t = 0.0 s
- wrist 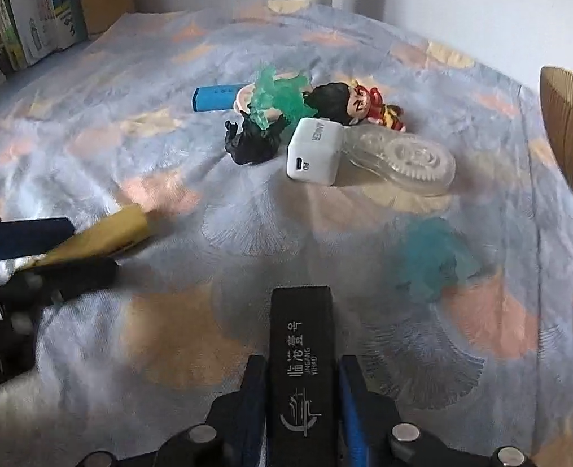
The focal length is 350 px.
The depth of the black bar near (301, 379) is 10.7 centimetres.
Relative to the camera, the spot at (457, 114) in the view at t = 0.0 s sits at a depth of 26.1 centimetres.
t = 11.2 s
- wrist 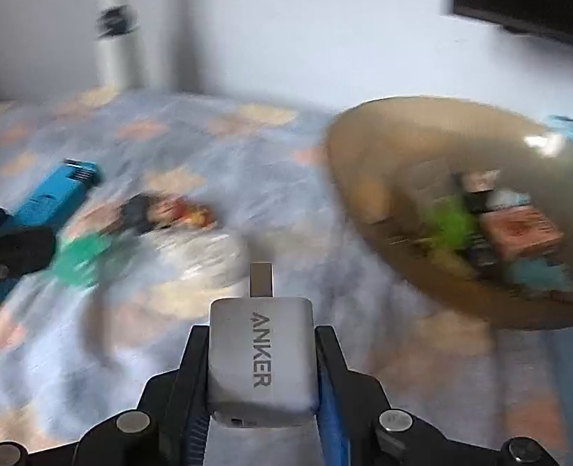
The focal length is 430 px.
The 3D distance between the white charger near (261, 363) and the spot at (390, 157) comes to 30.5 centimetres.
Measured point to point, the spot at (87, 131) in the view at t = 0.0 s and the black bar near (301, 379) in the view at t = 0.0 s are 25.4 centimetres apart.
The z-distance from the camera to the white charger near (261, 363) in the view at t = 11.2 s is 9.9 centimetres.
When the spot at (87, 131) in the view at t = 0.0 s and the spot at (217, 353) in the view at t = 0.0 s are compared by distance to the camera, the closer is the spot at (217, 353) in the view at t = 0.0 s.
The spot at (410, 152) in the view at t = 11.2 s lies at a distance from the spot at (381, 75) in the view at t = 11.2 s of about 13.4 centimetres.
